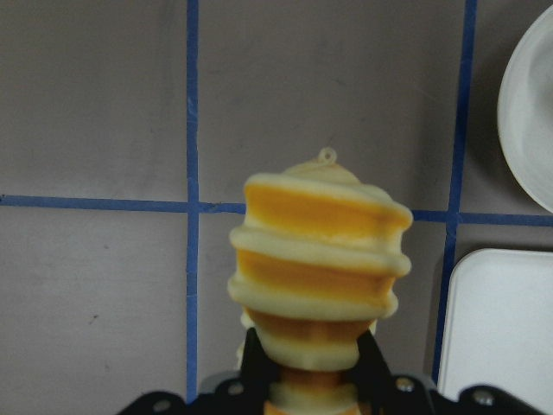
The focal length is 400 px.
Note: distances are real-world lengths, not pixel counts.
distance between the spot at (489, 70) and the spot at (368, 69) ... 0.105 m
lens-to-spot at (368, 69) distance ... 0.349 m
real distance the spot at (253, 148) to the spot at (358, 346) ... 0.248 m
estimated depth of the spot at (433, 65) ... 0.347 m
